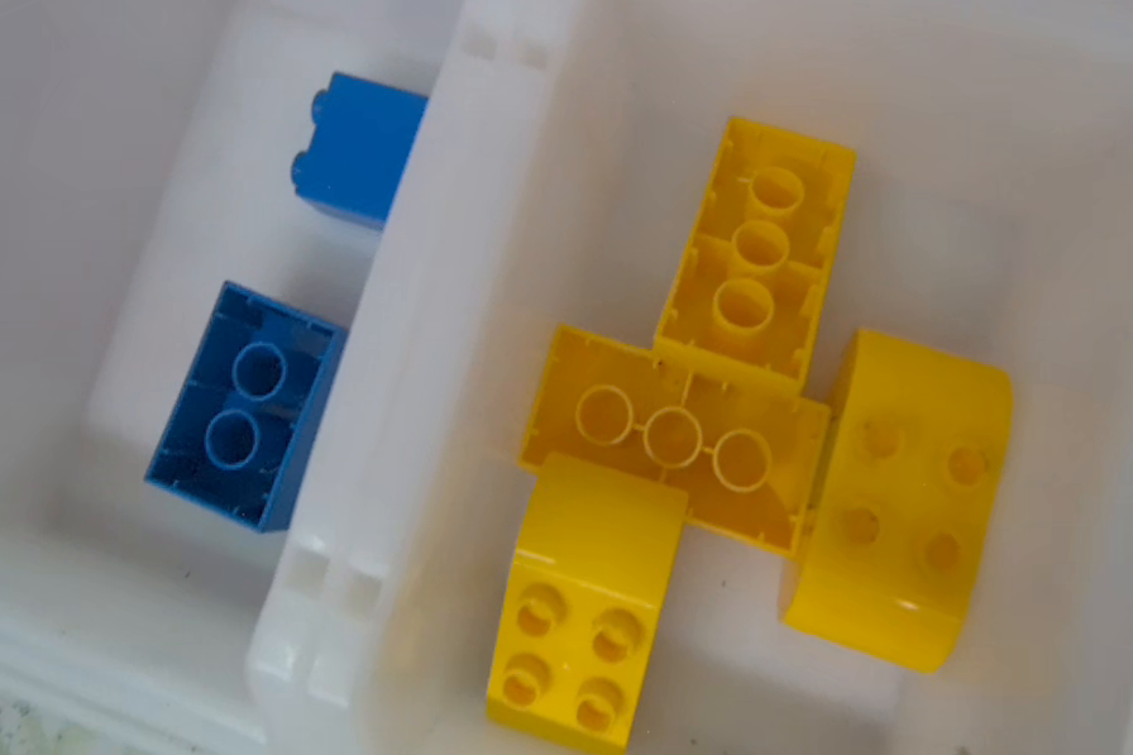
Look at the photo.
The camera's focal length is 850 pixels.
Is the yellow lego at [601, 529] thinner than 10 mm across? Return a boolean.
False
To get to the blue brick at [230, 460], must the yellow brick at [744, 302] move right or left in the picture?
Left.
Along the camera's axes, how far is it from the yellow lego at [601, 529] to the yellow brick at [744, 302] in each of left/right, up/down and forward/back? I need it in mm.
Right 31 mm, up 43 mm, forward 13 mm.
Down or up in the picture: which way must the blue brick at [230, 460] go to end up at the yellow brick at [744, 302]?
Up.
